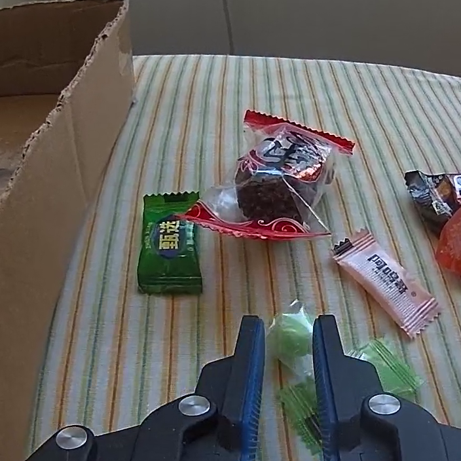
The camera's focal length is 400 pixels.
[request] Which side of the light green wrapped candy at pixel <291, 351>, left or right from the camera's view, is farther from the dark green packet at pixel <170, 245> for a hand to reach in?
[reply] Right
[request] Counting the pink sachet at pixel <385, 284> and the dark green packet at pixel <170, 245>, how many lie further left in the image than the dark green packet at pixel <170, 245>: one or none?
[reply] None
[request] If someone looks at this photo as it is, which side, left or right, should they search for the cardboard box at pixel <54, 156>?
[reply] Left
[request] If this photo were printed on thin paper, held up to a light and viewed from the back, on which side would the cardboard box at pixel <54, 156> be: right or left?
[reply] Right
[request] Suppose the image is cut down the middle and the two halves trade places. Would the pink sachet at pixel <385, 284> then sit in the right-hand half?
[reply] No
